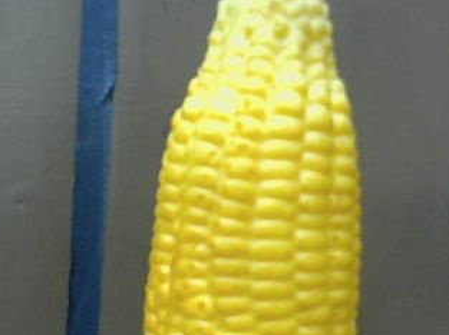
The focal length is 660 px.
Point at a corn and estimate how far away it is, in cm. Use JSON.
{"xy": [254, 277], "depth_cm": 13.2}
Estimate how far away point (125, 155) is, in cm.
18.7
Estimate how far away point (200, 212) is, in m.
0.134
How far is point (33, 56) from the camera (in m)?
0.185
